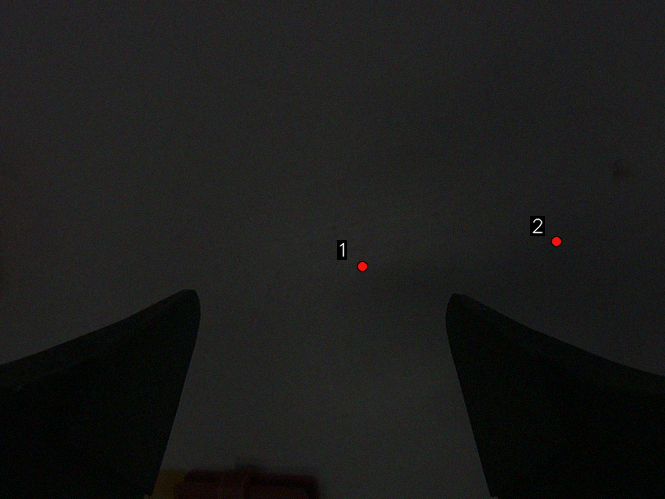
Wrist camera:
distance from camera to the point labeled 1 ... 24.7cm.
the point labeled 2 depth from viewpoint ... 21.1cm.
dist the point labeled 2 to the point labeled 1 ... 10.6cm.
